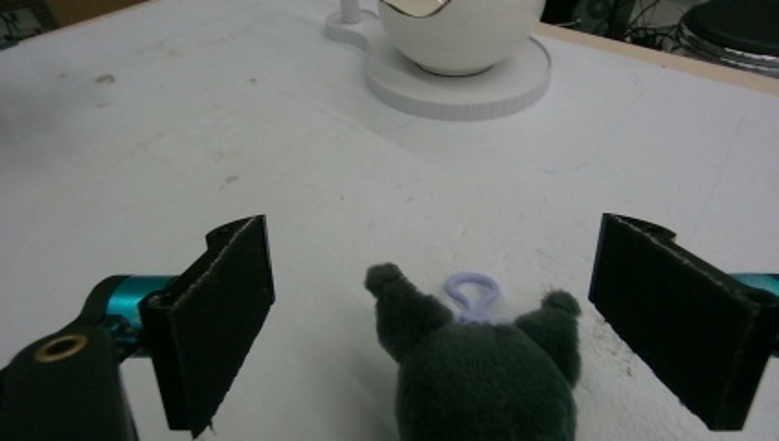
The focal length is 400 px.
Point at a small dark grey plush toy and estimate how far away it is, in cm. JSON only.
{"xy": [487, 375], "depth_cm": 12.6}
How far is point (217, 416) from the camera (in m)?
0.172
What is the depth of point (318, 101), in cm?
34.6
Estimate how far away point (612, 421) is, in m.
0.162
